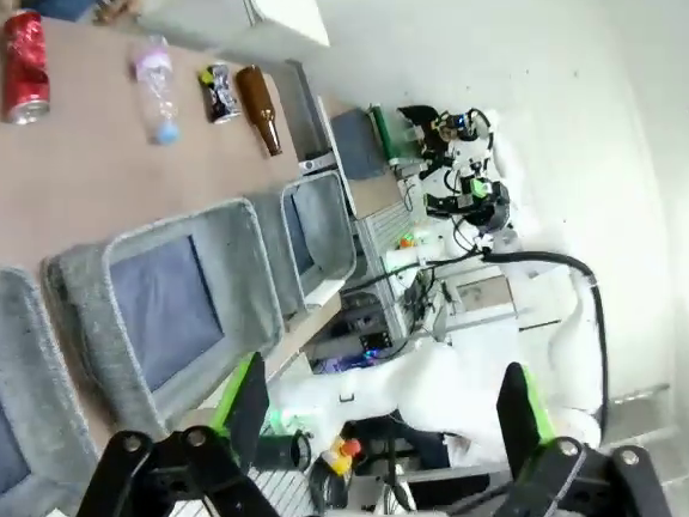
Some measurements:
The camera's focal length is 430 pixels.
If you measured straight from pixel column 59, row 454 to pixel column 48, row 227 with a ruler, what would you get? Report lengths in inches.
9.7 inches
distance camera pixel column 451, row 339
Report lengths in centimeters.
164.8 centimeters
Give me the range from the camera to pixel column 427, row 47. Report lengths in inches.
99.0 inches
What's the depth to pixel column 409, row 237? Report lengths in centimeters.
185.6 centimeters
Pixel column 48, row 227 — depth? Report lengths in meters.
0.409 meters
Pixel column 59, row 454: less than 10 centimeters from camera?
No
